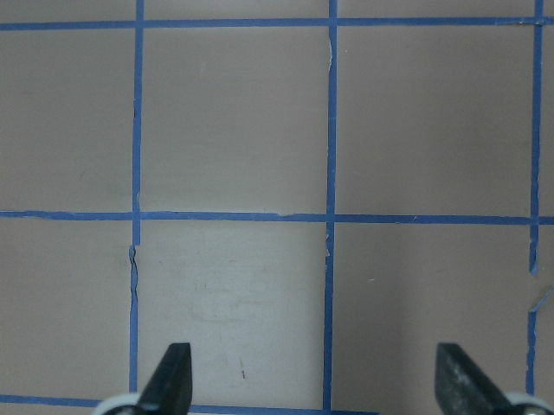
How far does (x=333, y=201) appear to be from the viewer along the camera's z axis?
49.1 centimetres

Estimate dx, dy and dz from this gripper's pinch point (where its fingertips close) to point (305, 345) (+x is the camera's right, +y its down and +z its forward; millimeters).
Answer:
(19, 112, 333)

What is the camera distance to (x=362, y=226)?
19.26 inches

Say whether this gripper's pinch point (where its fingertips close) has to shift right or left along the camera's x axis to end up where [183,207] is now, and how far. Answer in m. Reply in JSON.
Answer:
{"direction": "left", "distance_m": 0.133}

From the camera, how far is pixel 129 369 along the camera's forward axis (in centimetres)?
50.5

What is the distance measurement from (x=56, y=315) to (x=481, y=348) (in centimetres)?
53.0

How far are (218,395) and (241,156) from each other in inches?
11.77

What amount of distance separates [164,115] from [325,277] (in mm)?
284

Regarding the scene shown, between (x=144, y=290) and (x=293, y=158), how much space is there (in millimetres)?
250

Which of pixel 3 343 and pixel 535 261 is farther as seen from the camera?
pixel 3 343

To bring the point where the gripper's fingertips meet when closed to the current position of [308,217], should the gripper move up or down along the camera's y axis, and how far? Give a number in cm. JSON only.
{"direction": "up", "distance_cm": 4.5}

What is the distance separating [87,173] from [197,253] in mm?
173

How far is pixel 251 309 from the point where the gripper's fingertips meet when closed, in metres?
0.346

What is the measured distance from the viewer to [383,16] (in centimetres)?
48.7

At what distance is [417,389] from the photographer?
0.487 metres

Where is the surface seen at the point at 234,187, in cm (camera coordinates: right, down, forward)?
(-5.8, -2.4, 49.7)

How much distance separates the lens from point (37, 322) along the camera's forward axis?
0.510 meters

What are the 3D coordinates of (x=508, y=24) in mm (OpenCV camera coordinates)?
(274, -220, 479)

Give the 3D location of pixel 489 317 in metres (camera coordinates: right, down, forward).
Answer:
(0.252, 0.134, 0.482)

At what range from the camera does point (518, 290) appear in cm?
48.0

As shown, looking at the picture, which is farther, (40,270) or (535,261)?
(40,270)

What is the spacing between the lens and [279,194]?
49.4 centimetres

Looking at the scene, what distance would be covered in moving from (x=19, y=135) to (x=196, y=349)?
354mm

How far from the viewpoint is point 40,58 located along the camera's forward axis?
0.509m
